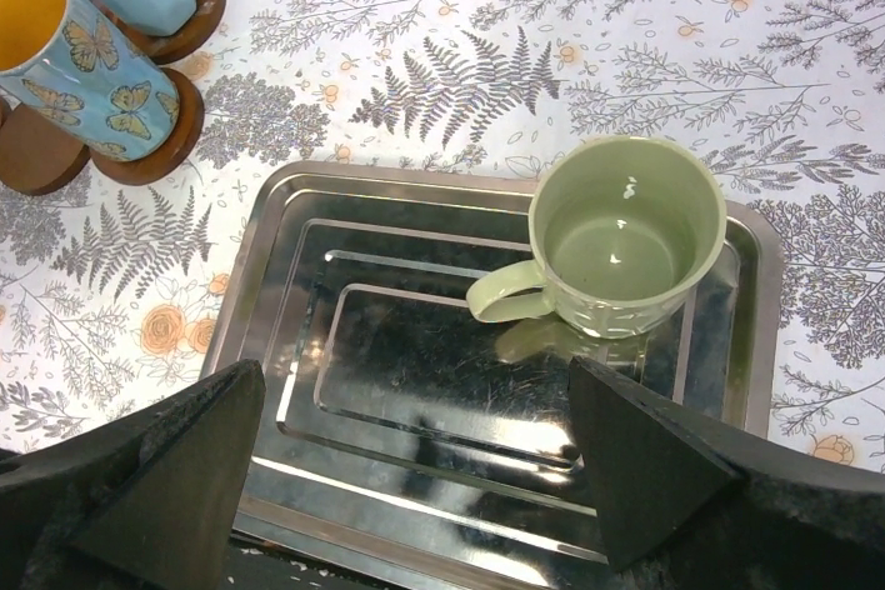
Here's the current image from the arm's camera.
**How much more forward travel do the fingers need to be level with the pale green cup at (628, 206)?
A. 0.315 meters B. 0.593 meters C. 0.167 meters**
C

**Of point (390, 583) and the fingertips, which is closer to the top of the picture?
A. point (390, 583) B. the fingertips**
B

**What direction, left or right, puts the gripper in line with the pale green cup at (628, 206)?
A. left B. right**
B

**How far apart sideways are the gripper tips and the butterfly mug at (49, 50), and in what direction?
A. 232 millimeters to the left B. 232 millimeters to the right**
A

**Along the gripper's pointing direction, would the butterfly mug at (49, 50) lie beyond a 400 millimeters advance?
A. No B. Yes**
A

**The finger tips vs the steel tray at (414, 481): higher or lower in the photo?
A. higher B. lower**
A

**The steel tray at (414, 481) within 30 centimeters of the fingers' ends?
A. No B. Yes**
B

